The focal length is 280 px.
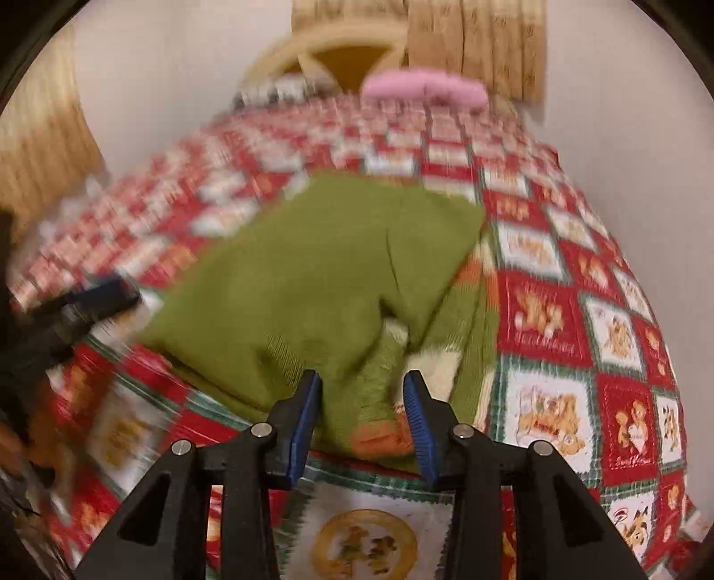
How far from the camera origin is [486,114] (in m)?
0.83

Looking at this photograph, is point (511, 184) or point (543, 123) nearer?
point (511, 184)

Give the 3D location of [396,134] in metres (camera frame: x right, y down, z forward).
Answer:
(0.084, -0.394, 0.538)

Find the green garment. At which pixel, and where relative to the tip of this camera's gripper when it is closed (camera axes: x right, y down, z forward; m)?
[321,268], offset (-0.027, -0.062, 0.052)

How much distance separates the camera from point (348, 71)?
1166 mm

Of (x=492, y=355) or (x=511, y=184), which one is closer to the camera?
(x=492, y=355)

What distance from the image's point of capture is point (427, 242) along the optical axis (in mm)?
216

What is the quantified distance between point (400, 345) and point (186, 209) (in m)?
0.41

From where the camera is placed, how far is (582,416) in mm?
130

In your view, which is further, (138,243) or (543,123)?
(543,123)

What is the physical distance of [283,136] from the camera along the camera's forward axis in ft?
1.97

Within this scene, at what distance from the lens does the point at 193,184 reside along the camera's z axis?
17.43 inches

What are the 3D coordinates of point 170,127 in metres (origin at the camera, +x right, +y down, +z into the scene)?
(-1.447, -1.364, 1.370)

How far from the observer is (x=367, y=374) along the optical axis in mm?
140

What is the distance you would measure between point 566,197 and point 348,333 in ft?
1.53

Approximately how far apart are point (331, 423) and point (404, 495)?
57mm

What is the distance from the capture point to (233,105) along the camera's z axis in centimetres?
118.5

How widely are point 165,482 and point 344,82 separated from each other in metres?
1.81
